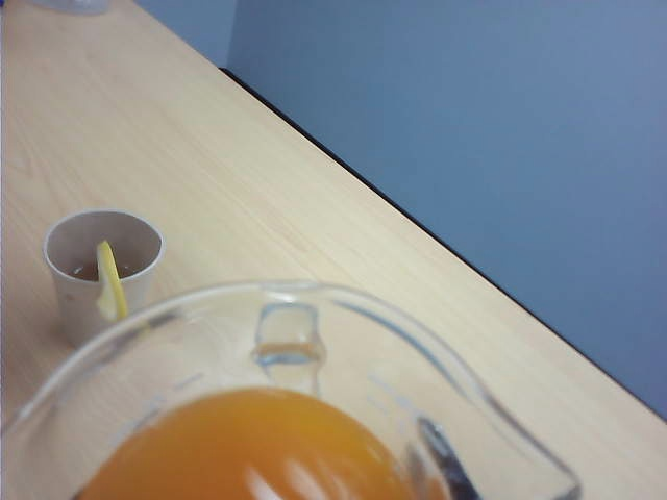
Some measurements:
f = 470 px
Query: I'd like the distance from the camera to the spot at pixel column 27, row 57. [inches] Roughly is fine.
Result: It's roughly 26 in from the lens.
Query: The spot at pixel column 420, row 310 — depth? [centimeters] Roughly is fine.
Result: Close to 53 cm.
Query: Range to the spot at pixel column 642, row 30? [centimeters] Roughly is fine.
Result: 126 cm or so.
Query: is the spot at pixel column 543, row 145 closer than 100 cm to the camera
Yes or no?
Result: no
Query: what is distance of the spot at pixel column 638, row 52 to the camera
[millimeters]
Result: Close to 1283 mm.
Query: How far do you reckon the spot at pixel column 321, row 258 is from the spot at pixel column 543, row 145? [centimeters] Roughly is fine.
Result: Just about 125 cm.
